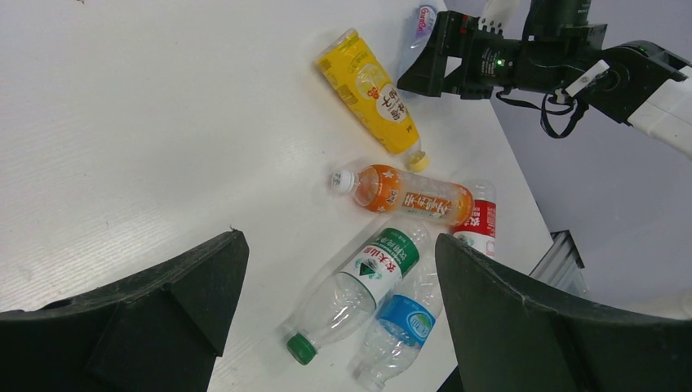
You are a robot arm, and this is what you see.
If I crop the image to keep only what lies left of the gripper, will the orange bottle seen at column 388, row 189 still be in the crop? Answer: No.
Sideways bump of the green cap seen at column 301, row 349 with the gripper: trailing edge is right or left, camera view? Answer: Right.
